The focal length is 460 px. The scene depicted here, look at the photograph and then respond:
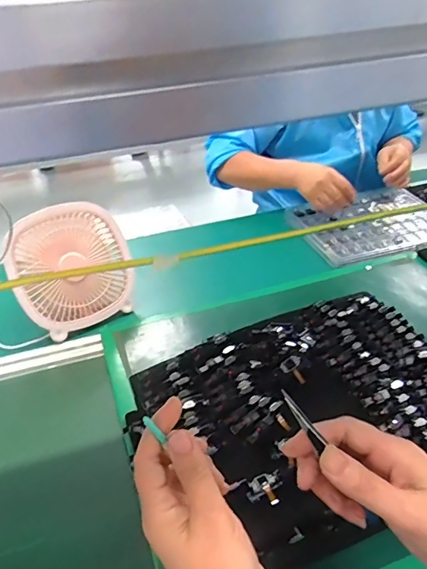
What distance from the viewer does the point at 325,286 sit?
0.768 meters

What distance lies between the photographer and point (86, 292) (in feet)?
2.432

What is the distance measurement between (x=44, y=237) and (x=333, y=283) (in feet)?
1.535

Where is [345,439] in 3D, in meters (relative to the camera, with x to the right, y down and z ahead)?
(0.084, 0.099, 0.283)

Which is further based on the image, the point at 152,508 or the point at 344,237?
the point at 344,237

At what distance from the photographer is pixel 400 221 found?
2.999ft

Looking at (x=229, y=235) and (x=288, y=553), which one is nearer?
(x=288, y=553)

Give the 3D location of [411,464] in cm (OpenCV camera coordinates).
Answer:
(11.8, 10.8, 26.3)

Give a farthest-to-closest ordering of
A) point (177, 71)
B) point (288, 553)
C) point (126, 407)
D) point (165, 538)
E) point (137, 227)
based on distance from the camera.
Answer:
point (137, 227) > point (126, 407) > point (288, 553) > point (165, 538) > point (177, 71)

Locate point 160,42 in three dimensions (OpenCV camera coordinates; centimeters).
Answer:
(-1.4, -6.5, 13.2)

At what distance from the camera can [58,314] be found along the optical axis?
2.367 ft

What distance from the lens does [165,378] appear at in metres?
0.509

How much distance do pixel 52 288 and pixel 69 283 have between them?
0.085ft

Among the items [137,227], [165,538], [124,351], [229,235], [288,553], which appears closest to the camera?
[165,538]

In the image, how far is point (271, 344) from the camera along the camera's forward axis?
530mm

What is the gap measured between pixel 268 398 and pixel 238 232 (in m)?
0.611

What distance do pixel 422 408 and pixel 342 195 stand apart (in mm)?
537

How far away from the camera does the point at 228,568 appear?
0.233 meters

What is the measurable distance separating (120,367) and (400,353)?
367 millimetres

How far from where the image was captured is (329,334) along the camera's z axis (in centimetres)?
53.2

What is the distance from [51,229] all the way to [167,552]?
57.3 cm

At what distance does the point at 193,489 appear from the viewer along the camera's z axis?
0.261 metres

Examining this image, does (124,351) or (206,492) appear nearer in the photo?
(206,492)
